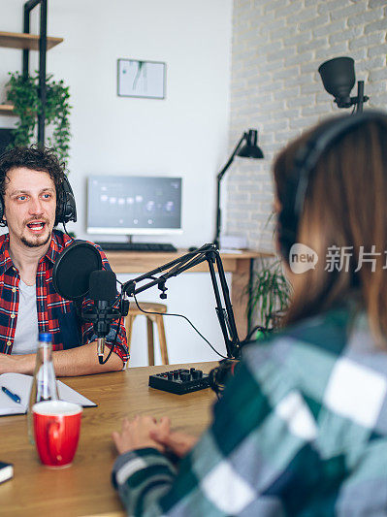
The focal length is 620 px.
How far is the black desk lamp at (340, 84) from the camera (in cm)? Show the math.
Opposite edges: (332, 58), (358, 112)
Actual span across the line of sight ≈ 30.1 cm
Apparent span = √((358 - 332)² + (112 - 58)²) = 60 px
Depth = focal length × actual span / apparent span = 620 × 30.1 / 60 = 311.0 cm
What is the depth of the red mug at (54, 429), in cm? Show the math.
Opposite edges: (57, 400), (57, 468)
Actual span across the line of sight ≈ 11.7 cm
Apparent span = 468 - 400 = 68 px
Depth = focal length × actual span / apparent span = 620 × 11.7 / 68 = 106.7 cm
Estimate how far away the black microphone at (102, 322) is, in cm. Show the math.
Opposite edges: (95, 270), (105, 363)
Actual span across the line of sight ≈ 20.2 cm
Apparent span = √((105 - 95)² + (363 - 270)²) = 94 px
Depth = focal length × actual span / apparent span = 620 × 20.2 / 94 = 133.2 cm
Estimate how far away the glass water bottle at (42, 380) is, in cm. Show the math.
Opposite edges: (48, 332), (32, 442)
Actual span across the line of sight ≈ 21.1 cm
Apparent span = √((48 - 32)² + (442 - 332)²) = 111 px
Depth = focal length × actual span / apparent span = 620 × 21.1 / 111 = 117.9 cm
